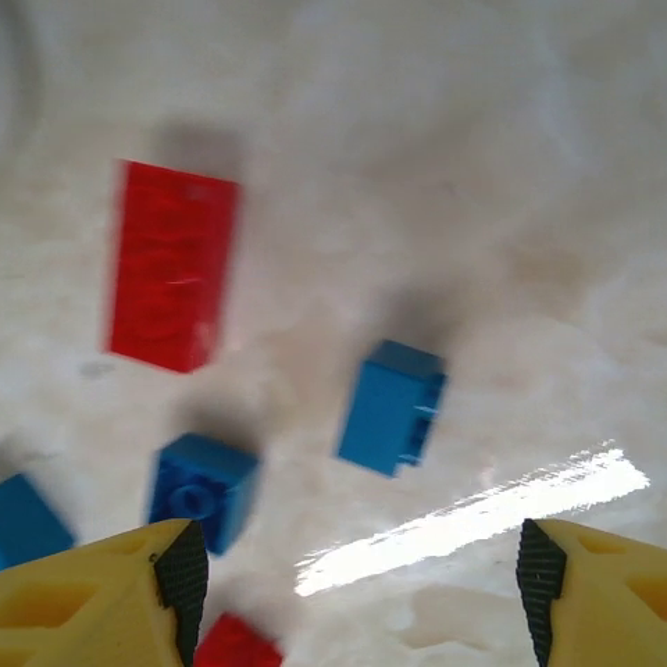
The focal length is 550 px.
[request] With y measured upward from the image's bottom edge, is the y of the blue cube at column 203, row 485 less than the y of the blue lego at column 402, row 381?
[reply] yes
[request] If the blue lego at column 402, row 381 tows the red block at column 179, row 216 behind it, which way is the pair heading in the image, left or right?
[reply] right
[request] If you subtract the horizontal image position of the blue cube at column 203, row 485 from that of the blue lego at column 402, row 381, measured from the left edge, is the result positive?
[reply] yes
[request] From the middle of the image, which direction, left or right, should a sideways sweep go so that it meets the red block at column 179, row 216 on its way to the border?
[reply] left
